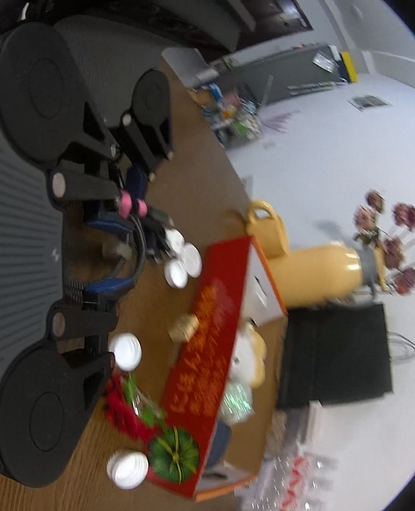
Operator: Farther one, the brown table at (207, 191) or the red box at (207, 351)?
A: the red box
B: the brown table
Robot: B
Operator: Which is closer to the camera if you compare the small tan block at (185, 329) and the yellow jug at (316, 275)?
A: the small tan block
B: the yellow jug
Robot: A
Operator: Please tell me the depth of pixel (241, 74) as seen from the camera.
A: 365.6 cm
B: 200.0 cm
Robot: B
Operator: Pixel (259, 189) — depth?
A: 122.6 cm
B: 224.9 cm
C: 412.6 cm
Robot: A
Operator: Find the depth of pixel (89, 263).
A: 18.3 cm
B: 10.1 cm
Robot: A
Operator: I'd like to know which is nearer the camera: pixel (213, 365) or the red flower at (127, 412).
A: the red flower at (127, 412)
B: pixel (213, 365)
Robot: A
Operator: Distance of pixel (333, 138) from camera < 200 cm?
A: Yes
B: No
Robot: A
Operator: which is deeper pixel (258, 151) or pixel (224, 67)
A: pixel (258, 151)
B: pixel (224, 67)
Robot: B
